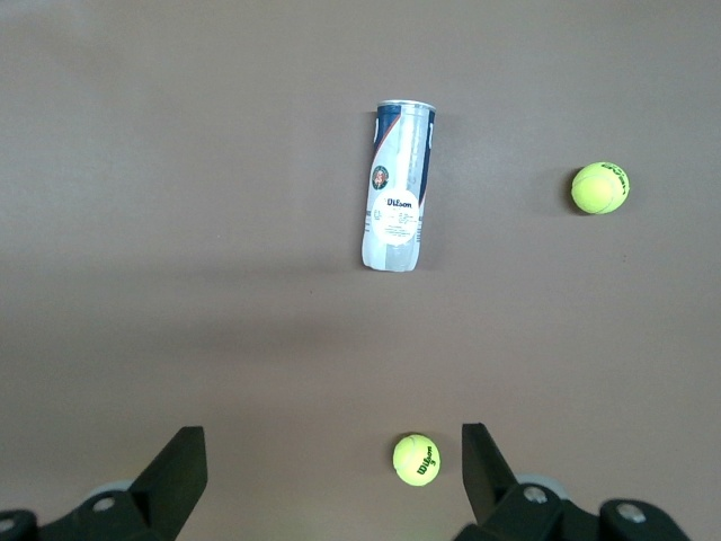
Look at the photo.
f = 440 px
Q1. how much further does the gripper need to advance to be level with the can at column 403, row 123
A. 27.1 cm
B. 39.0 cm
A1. B

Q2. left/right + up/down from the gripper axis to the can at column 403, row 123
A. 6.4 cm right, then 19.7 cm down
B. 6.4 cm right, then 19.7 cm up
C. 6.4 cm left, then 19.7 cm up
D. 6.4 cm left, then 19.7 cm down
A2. B

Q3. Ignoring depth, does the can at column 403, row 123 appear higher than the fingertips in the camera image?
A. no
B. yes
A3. B

